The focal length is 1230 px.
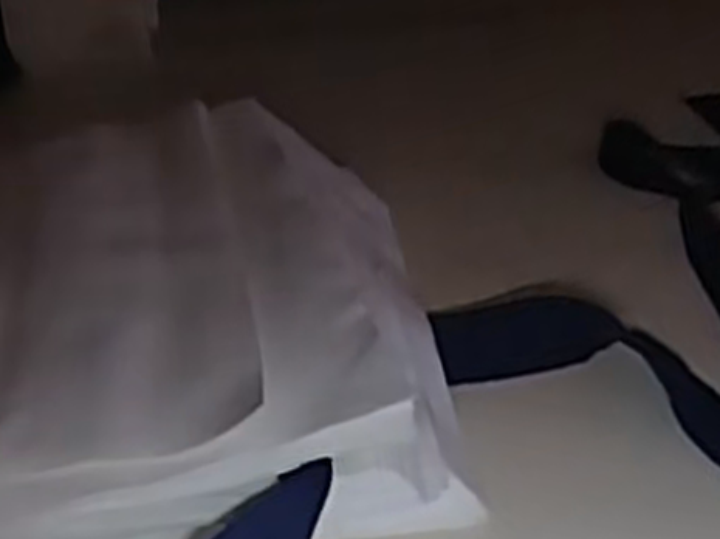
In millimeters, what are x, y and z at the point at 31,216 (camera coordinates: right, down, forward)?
(-118, -19, 438)

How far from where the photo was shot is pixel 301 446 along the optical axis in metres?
0.365

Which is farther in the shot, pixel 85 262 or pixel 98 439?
pixel 85 262

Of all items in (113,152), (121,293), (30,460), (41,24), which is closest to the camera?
(30,460)

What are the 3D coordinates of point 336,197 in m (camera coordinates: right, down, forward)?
(-0.009, -0.027, 0.466)

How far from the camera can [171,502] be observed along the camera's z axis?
36.5cm

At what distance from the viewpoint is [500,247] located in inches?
20.80

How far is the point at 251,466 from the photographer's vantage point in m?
0.365

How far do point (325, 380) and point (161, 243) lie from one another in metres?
0.087

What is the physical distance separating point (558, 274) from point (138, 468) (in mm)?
223

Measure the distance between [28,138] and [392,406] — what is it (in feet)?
0.669

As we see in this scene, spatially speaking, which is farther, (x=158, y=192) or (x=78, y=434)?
(x=158, y=192)

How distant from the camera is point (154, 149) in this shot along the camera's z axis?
18.39 inches

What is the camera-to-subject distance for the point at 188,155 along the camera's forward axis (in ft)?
1.515

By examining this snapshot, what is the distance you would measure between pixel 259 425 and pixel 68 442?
56 millimetres

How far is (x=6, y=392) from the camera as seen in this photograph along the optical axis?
0.371 m

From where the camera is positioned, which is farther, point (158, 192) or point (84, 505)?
point (158, 192)

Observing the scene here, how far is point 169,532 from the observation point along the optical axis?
37.9 centimetres

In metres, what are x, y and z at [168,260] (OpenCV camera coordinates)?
(-0.066, -0.003, 0.425)

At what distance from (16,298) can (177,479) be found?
0.308 ft

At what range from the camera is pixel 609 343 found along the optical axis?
476 millimetres

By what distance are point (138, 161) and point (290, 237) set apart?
0.240 feet

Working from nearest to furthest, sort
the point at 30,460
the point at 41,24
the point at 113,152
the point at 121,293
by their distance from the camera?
the point at 30,460
the point at 121,293
the point at 113,152
the point at 41,24
